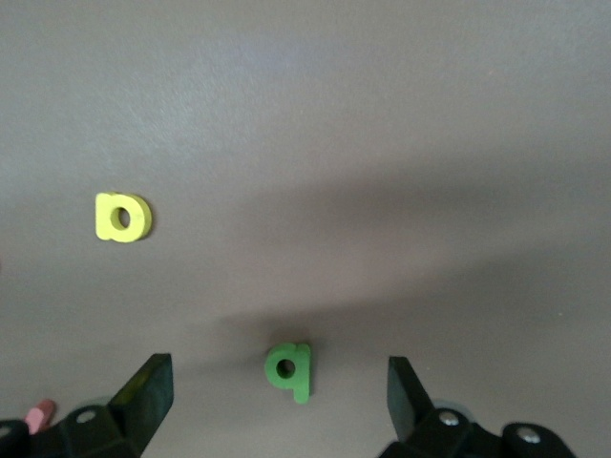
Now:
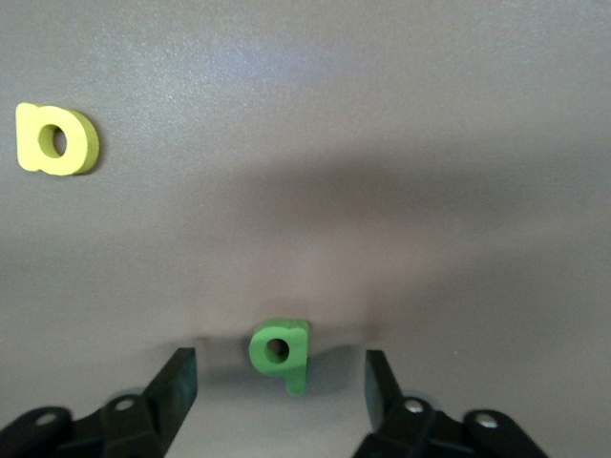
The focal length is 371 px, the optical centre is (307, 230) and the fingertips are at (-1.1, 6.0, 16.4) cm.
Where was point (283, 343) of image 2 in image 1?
[291, 362]
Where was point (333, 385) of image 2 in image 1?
[335, 392]
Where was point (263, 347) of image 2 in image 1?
[276, 366]
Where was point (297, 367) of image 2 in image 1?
[302, 380]
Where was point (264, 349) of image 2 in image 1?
[276, 368]
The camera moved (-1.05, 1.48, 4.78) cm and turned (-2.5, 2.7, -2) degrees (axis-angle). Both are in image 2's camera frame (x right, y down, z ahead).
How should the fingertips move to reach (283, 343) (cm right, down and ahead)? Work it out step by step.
In image 1: (291, 362)
Lens distortion: small
With the camera's turn undone = (291, 362) rotated by (2.5, -2.7, 2) degrees = (270, 344)
Parallax in x = 270 - 283 = -13 px
Pixels from centre = 270 - 307 = -37 px
Depth = (focal length × move right - pixels from centre × move ahead) / parallax = (371 × (-1.05) - (-37) × 4.78) / (-13) = (-389.55 - (-176.86)) / (-13) = -212.69 / (-13) = 16.4 cm
Right of the camera = (x - centre x) × depth / focal length = (283 - 307) × 16.4 / 371 = -1.1 cm
Down from the camera = (y - centre y) × depth / focal length = (343 - 230) × 16.4 / 371 = 5.0 cm
From the fingertips = (right, down, depth) - fingertips = (-1.1, 5.0, 16.4) - (-1.1, 6.0, 16.4) = (0.0, -1.0, 0.0) cm
Between the fingers? yes
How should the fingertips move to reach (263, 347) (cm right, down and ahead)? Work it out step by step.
In image 1: (276, 366)
Lens distortion: small
With the camera's turn undone = (276, 366) rotated by (2.5, -2.7, 2) degrees = (254, 347)
Parallax in x = 254 - 263 = -9 px, too small to triangulate
Depth by eye ≈ 15.0 cm
Right of the camera = (x - centre x) × depth / focal length = (263 - 307) × 15.0 / 371 = -1.8 cm
Down from the camera = (y - centre y) × depth / focal length = (347 - 230) × 15.0 / 371 = 4.7 cm
From the fingertips = (right, down, depth) - fingertips = (-1.8, 4.7, 15.0) - (-1.1, 6.0, 16.4) = (-0.7, -1.3, -1.4) cm
Between the fingers? maybe
